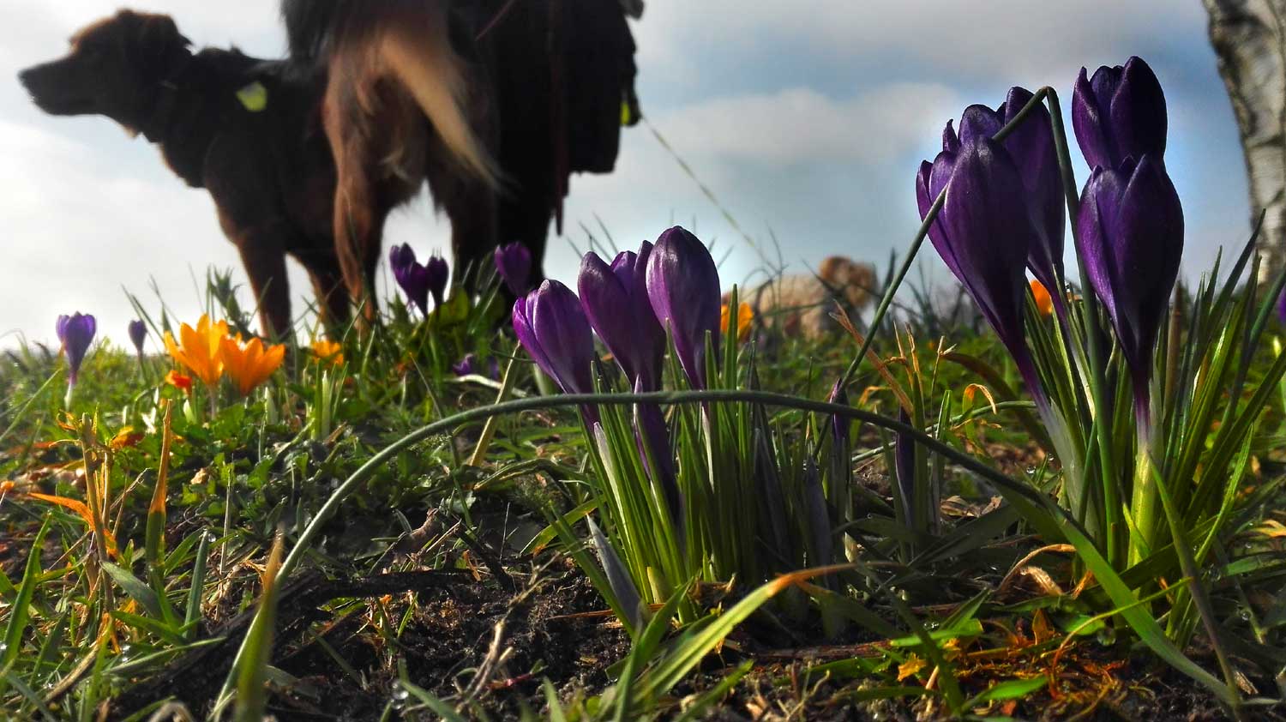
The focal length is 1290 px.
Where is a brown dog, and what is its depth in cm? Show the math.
Location: (216, 141)
Endpoints: (90, 26), (347, 298)
Span in pixels = √((347 - 90)² + (298 - 26)²) = 374 px
Actual span ≈ 65.0 cm
Distance = focal length × actual span / span in pixels = 1290 × 65.0 / 374 = 224.2 cm
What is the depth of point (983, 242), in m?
0.749
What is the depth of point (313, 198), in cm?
218.3
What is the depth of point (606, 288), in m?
0.790
